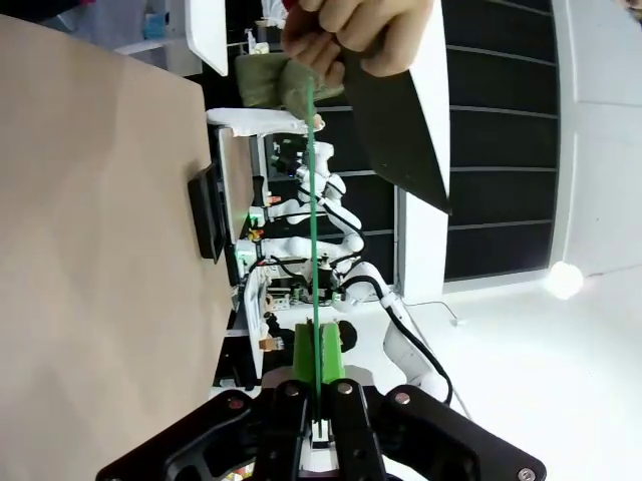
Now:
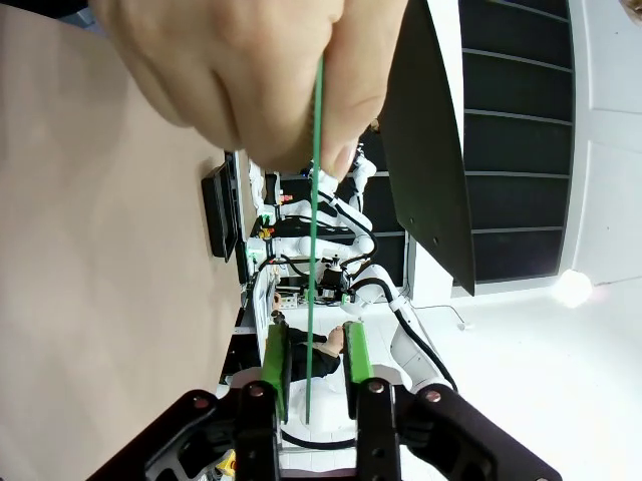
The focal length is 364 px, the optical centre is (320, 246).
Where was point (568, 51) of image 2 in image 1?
[551, 45]
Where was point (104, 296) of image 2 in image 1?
[94, 299]
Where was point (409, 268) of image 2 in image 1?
[400, 265]
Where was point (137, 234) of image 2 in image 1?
[126, 238]
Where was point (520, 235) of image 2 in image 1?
[509, 230]
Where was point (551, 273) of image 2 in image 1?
[541, 266]
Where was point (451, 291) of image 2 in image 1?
[443, 287]
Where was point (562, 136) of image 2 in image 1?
[548, 130]
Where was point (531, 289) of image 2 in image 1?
[522, 282]
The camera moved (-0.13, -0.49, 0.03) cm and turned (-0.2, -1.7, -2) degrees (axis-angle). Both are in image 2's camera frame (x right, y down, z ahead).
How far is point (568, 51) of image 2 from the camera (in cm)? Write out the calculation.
Same point in image 1: (551, 45)
Lens distortion: too large to triangulate
Depth ≈ 411.6 cm
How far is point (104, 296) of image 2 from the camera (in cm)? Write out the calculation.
Same point in image 1: (94, 299)
Lens distortion: too large to triangulate
Depth ≈ 29.3 cm
